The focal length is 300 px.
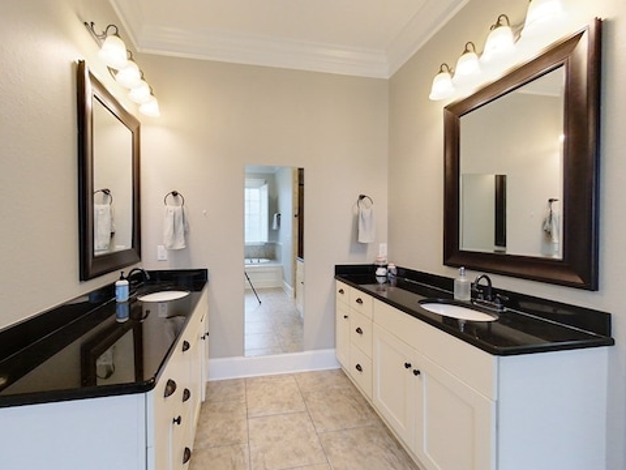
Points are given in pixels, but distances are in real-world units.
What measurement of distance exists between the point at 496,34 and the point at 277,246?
6.88ft

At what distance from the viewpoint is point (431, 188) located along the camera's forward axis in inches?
90.7

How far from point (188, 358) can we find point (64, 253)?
0.75 m

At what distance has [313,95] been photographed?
2627 millimetres

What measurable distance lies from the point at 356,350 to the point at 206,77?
2.48m

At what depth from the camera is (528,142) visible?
5.25 feet

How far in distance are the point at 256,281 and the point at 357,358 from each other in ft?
3.55

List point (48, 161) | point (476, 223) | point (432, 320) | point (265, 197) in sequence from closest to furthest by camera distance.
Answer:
point (48, 161) < point (432, 320) < point (476, 223) < point (265, 197)

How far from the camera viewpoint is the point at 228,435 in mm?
1791

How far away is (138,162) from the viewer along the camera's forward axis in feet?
7.02

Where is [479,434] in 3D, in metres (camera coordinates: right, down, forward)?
(0.63, 0.77, 1.22)

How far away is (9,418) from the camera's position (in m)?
0.70

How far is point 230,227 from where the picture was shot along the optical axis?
2.46 m

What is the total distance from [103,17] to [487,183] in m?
2.47

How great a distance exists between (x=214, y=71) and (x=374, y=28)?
51.7 inches

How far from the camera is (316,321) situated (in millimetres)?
2701

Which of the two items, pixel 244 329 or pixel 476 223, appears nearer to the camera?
pixel 476 223

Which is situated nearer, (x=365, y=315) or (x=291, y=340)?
(x=365, y=315)

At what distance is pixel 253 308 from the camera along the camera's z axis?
2.62 meters

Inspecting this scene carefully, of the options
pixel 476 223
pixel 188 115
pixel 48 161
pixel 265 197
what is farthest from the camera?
pixel 265 197

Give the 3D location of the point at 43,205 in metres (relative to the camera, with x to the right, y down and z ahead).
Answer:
(-1.09, -0.12, 1.08)

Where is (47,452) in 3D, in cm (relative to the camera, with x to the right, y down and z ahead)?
(-73, 60, 74)

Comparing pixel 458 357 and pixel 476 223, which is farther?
pixel 476 223
